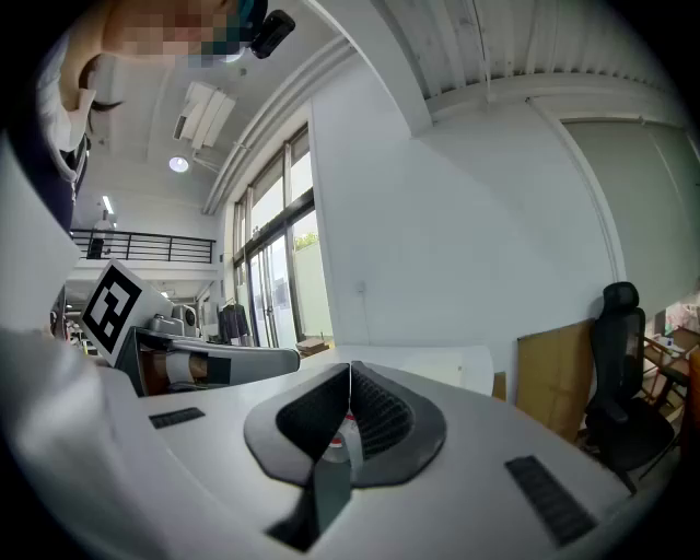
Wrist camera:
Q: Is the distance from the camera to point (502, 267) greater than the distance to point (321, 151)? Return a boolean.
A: false
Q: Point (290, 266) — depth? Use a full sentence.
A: From the lens, point (290, 266) is about 2.31 metres away.
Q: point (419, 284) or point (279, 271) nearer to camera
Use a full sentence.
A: Checking point (419, 284) against point (279, 271), the one with less depth is point (419, 284).
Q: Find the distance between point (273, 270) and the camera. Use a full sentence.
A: From the viewpoint of this photo, point (273, 270) is 2.65 metres away.
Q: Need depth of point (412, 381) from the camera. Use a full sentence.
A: The depth of point (412, 381) is 0.08 metres.
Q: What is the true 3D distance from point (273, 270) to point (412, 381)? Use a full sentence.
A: A straight line from point (273, 270) to point (412, 381) would be 2.90 metres long.
